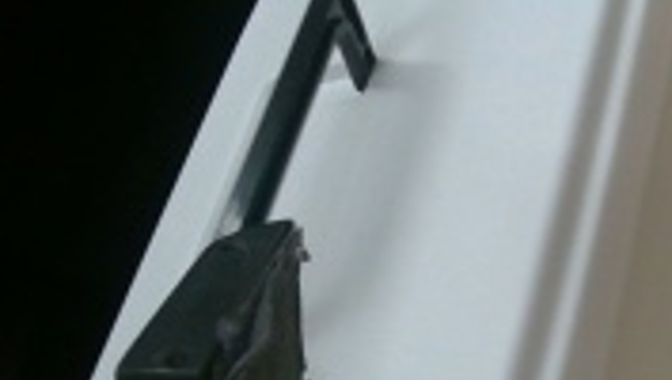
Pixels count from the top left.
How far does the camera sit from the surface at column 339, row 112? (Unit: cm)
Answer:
Approximately 28 cm.
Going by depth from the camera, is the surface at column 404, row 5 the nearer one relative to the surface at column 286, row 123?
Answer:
No.
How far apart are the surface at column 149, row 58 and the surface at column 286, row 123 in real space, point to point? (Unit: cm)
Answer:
Approximately 103 cm.
